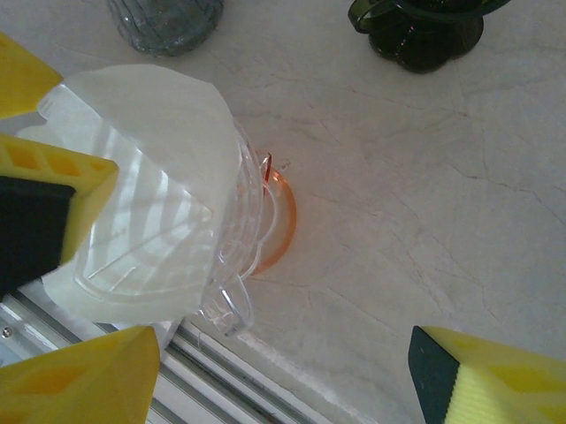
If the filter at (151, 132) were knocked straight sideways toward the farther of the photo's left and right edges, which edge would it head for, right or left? right
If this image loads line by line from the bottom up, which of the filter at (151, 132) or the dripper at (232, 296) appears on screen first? the dripper
